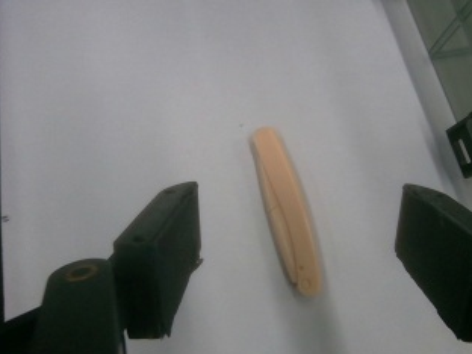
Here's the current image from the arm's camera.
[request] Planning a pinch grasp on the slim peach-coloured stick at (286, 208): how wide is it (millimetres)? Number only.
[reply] 19
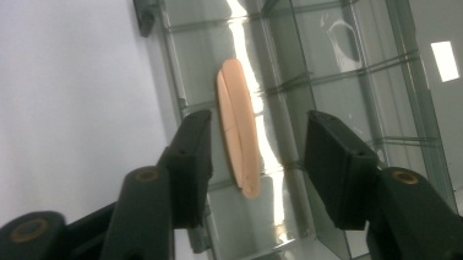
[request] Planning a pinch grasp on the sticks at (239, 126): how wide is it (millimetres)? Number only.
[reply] 19
